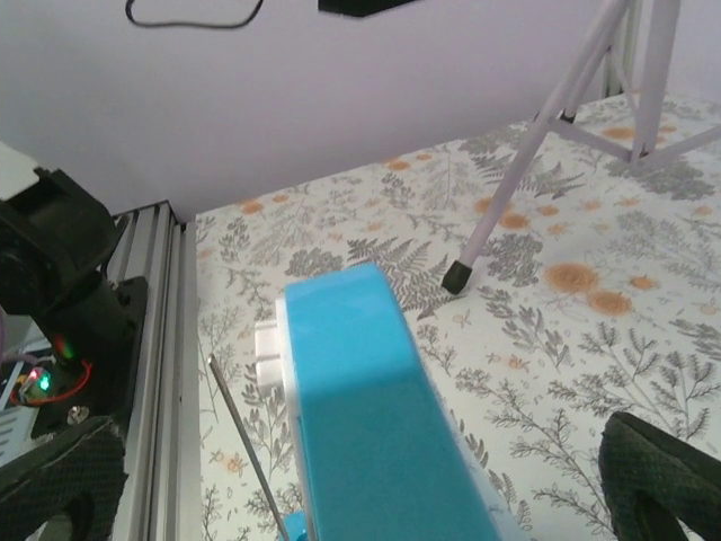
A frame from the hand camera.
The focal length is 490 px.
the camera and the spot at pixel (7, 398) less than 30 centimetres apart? Nope.
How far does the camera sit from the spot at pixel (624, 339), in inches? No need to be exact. 13 inches.
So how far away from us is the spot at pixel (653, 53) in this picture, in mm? 406 millimetres.
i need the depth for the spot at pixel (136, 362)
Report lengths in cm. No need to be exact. 41 centimetres.
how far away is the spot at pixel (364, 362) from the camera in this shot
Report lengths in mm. 93 millimetres.
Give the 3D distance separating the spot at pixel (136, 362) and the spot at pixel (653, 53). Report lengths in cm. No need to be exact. 51 centimetres.
